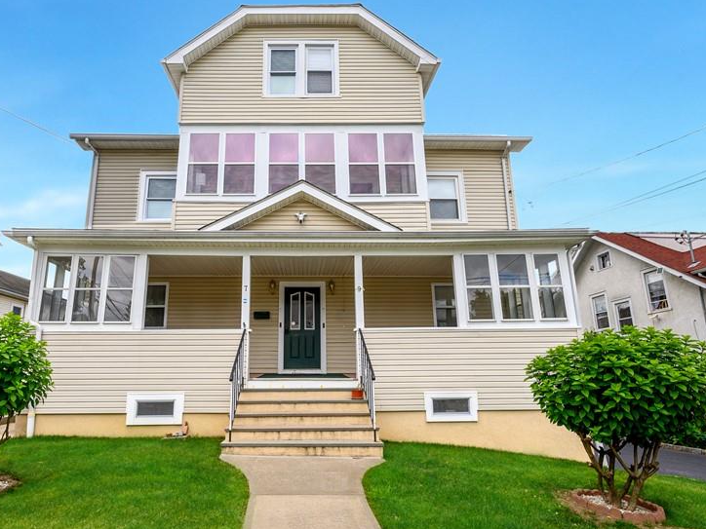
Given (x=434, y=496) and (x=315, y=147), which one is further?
(x=315, y=147)

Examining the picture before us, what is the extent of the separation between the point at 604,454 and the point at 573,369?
116 cm

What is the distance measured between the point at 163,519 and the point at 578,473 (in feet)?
19.8

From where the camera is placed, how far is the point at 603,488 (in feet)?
18.4

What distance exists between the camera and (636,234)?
72.7 ft

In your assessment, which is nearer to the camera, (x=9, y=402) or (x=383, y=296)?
(x=9, y=402)

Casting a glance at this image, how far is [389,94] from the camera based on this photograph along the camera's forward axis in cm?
1234

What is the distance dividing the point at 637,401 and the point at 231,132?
10506 mm

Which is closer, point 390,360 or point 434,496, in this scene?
point 434,496

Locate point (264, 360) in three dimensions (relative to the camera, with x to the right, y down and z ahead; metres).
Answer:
(-2.34, 2.51, 10.61)

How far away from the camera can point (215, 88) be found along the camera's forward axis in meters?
11.7

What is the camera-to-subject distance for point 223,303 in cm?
1079

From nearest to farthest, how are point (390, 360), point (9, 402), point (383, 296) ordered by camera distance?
point (9, 402) → point (390, 360) → point (383, 296)

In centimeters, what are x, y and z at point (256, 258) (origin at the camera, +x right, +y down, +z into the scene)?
(-228, -12, 959)

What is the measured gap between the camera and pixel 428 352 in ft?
28.6

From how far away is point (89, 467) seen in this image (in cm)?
542

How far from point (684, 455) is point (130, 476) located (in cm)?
1511

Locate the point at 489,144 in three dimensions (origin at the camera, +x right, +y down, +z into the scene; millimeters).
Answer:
(3908, -3514, 13263)

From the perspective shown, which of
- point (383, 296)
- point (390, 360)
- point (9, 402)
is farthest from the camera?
point (383, 296)

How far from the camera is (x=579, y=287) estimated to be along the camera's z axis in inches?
889

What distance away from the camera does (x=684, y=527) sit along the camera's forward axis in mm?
4882

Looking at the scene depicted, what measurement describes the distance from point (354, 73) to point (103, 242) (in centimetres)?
826

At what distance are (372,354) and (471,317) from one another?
2.31 m
